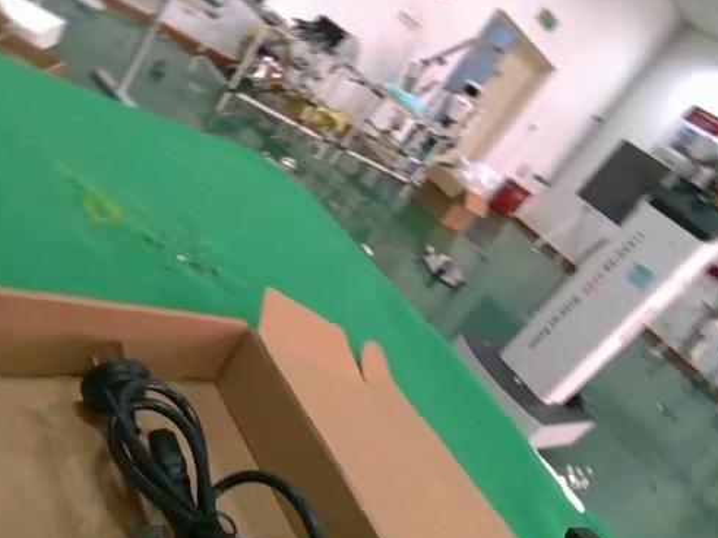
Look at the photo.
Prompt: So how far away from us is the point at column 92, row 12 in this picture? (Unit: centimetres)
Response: ~430.6 cm

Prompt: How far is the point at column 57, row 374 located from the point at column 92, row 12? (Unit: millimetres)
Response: ~4837 mm

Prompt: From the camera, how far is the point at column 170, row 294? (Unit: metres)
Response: ~0.460 m

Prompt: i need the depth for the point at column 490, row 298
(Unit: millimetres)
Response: ~4378 mm

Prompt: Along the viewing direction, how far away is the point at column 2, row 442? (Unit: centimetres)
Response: ~26.1 cm

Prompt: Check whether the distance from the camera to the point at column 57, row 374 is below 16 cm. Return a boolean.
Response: false

